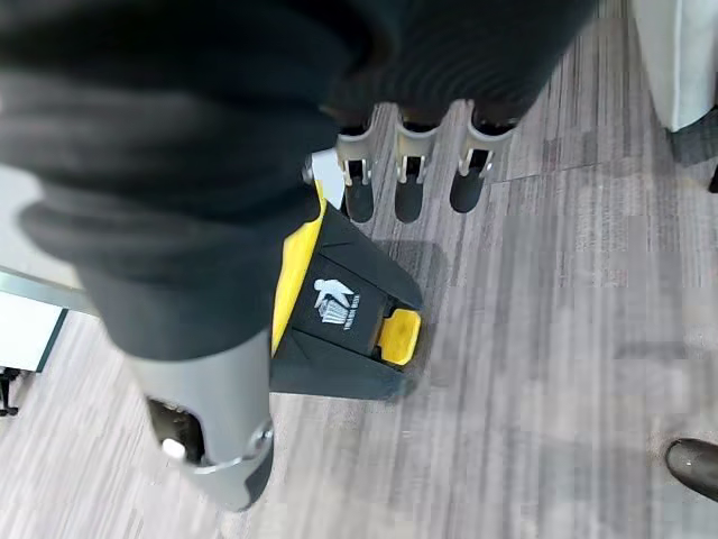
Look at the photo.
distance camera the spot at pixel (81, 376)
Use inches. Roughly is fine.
I'd say 59in.
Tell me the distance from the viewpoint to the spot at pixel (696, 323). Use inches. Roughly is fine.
I'd say 20in.
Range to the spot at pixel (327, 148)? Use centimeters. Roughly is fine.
I'd say 6cm.
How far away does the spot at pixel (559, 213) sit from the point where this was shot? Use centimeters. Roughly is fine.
Approximately 66cm.
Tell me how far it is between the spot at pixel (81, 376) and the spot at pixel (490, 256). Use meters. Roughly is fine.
Looks like 1.68m.
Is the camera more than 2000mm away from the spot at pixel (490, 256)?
no
